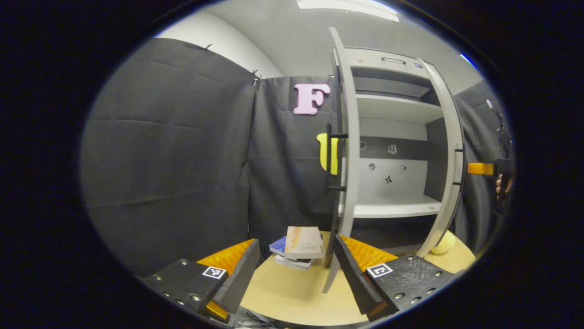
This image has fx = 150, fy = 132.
The distance between the lens and the grey cabinet at (392, 137) is 611 millimetres.
The scene depth at the surface at (319, 83) is 1039 millimetres.
The surface at (364, 177) has a depth from the camera of 688 millimetres.
